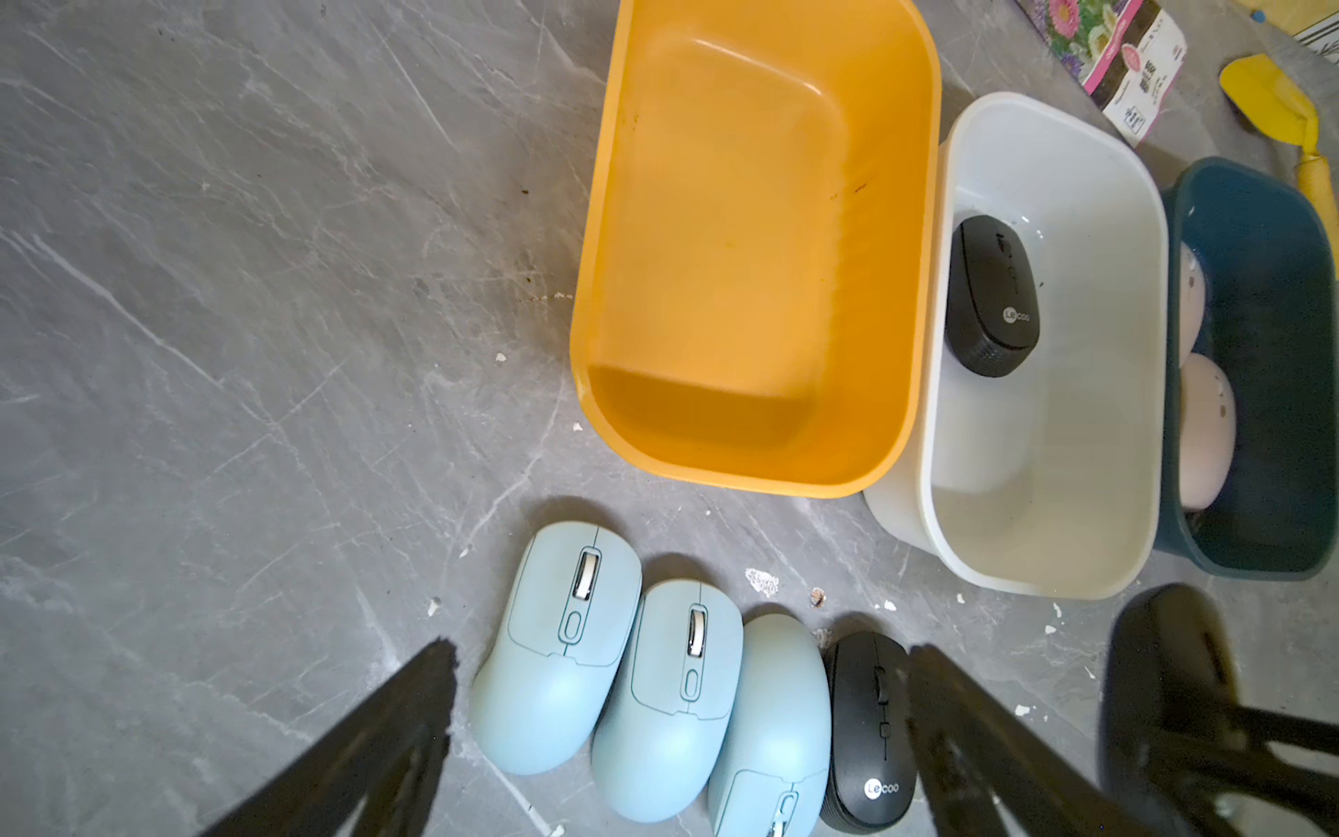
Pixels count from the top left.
### Would light from a torch held at the black mouse seen at [872, 777] have to travel left or right across the picture to reach the light blue mouse seen at [546, 675]?
left

### If this photo were flipped top-to-bottom, which side of the light blue mouse seen at [546, 675] would the black mouse seen at [872, 777] be on: left or right?
right

